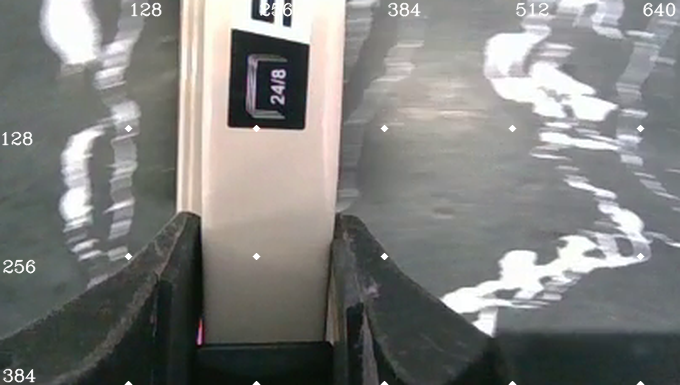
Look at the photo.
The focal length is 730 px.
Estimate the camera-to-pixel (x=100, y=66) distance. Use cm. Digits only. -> 16.1
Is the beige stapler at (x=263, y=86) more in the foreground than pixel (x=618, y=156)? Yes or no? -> yes
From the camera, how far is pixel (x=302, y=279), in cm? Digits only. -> 14.1
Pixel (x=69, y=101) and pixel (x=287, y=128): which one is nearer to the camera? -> pixel (x=287, y=128)
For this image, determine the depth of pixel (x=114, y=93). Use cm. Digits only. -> 16.4
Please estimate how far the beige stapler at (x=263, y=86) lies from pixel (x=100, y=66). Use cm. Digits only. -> 5.1
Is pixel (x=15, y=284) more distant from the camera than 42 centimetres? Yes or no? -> no
